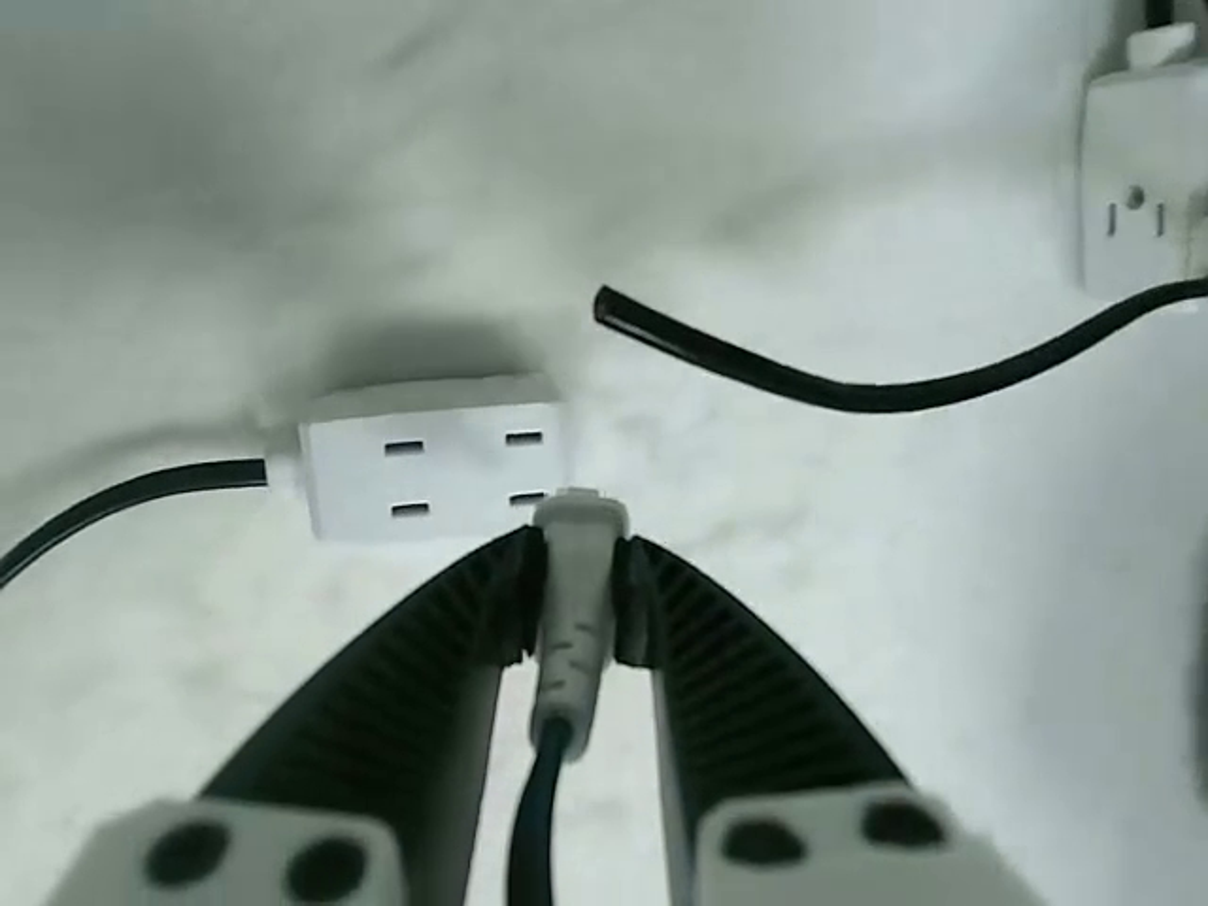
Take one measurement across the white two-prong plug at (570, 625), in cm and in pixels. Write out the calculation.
Actual size ≈ 1.1 cm
Edge pixels: (540, 625), (614, 626)
Size in pixels = √((614 − 540)² + (626 − 625)²) = 74 px
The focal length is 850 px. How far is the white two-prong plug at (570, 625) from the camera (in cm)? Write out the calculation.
Distance = focal length × actual size ÷ size in pixels = 850 × 1.1 ÷ 74 = 12.6 cm
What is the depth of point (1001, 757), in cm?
23.7
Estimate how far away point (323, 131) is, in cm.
15.4
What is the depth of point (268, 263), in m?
0.157
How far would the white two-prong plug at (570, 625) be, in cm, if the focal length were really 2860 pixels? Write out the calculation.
Distance = focal length × actual size ÷ size in pixels = 2860 × 1.1 ÷ 74 = 42.5 cm
